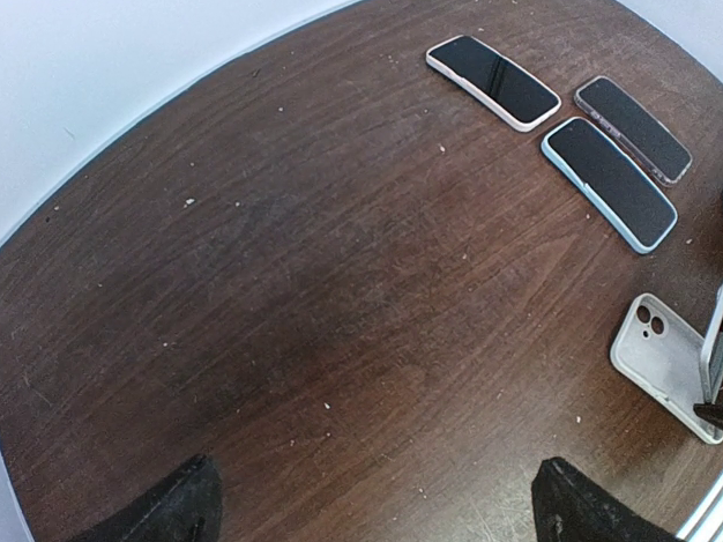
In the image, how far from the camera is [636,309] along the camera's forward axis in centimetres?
27.7

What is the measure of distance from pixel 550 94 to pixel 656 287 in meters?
0.230

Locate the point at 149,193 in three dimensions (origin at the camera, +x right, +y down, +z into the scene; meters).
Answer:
(-0.226, -0.084, 0.369)

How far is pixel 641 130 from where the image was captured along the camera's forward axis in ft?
1.106

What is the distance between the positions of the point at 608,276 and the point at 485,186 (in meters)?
0.137

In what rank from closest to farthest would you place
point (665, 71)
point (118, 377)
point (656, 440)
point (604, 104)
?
point (656, 440)
point (118, 377)
point (604, 104)
point (665, 71)

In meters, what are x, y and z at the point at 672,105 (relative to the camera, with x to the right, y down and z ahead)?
(0.404, -0.221, 0.364)

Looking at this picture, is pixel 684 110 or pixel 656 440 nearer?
pixel 656 440

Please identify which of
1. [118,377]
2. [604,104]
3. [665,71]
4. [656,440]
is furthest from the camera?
[665,71]

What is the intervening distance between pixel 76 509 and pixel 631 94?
2.506 ft

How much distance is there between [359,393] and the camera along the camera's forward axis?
0.913ft

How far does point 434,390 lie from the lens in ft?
0.901

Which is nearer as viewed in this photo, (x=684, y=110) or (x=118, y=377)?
(x=118, y=377)

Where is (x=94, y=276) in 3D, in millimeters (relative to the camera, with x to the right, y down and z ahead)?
(-277, 4, 339)

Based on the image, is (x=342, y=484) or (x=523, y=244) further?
(x=523, y=244)

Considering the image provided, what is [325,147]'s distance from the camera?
1.200ft

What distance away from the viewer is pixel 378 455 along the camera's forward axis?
260 millimetres

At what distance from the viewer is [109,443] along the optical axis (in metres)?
0.275

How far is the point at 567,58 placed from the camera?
1.308 feet

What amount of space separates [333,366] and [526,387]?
14.8 centimetres

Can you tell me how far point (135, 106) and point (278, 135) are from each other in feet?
0.752

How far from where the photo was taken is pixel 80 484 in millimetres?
261

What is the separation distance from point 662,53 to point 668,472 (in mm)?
572
